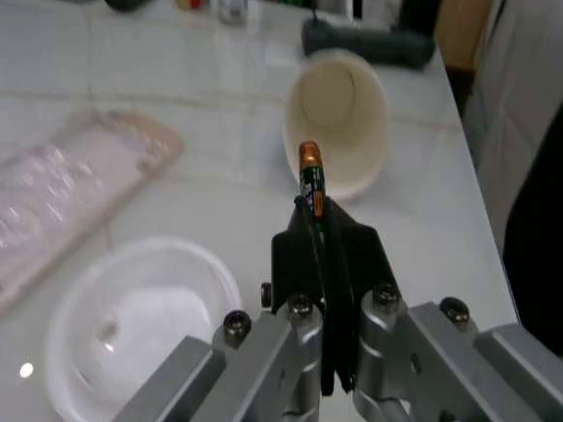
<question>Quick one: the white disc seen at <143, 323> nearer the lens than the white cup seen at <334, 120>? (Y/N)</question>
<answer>Y</answer>
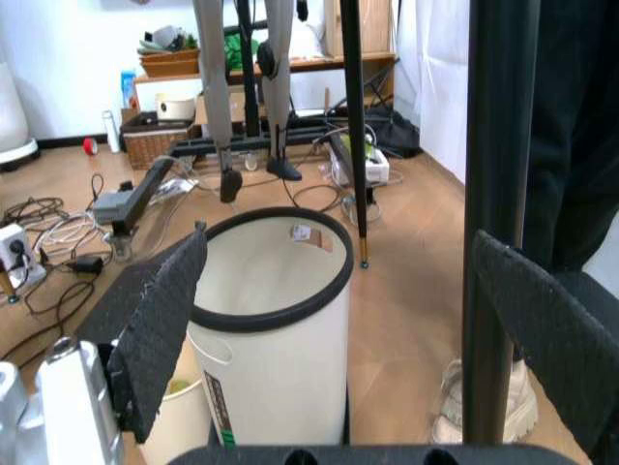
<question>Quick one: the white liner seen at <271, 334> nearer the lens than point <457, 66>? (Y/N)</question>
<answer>Y</answer>
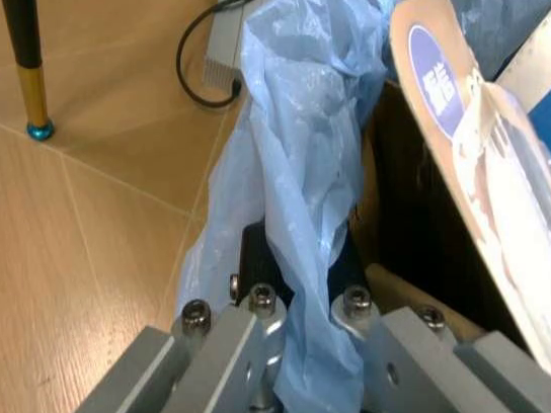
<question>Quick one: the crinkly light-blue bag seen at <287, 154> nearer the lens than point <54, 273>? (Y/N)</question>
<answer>Y</answer>
